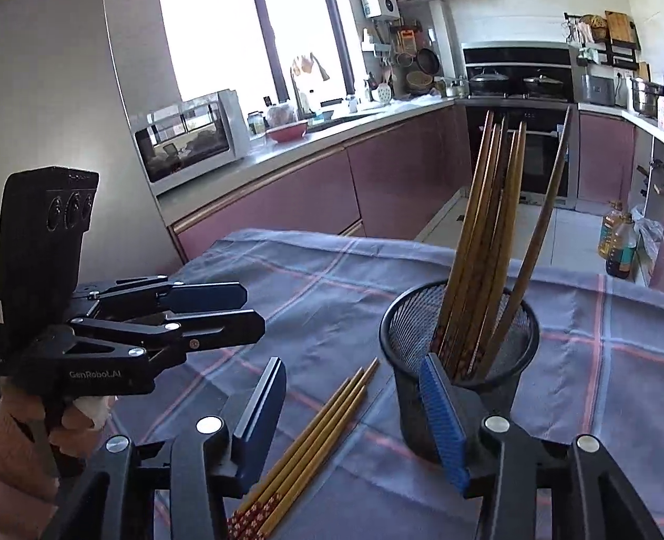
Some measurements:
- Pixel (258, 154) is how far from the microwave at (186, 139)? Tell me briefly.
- Close to 259 millimetres.
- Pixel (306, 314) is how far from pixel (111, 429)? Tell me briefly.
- Close to 265 millimetres.
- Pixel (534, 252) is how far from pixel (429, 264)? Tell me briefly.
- Close to 216 millimetres.
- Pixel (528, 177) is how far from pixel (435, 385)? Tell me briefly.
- Close to 2419 millimetres.
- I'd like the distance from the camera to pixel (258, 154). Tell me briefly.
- About 1021 millimetres.
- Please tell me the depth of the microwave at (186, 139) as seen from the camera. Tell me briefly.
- Close to 851 millimetres.
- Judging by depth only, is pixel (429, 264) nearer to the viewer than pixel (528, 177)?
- yes
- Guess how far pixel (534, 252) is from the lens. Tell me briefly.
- Its depth is about 157 millimetres.
